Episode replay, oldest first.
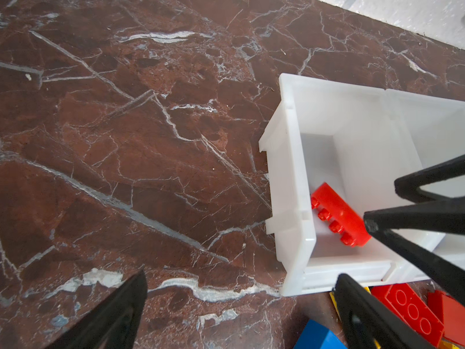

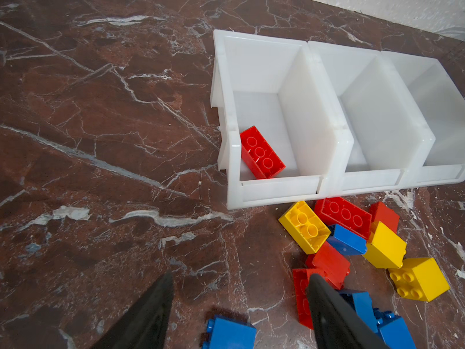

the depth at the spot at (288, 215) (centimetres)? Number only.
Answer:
22.5
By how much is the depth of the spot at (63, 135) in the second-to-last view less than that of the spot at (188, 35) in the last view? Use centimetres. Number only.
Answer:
11.8
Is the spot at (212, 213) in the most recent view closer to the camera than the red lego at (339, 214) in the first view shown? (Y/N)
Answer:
N
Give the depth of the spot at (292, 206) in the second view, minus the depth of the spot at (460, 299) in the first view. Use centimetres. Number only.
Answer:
13.7
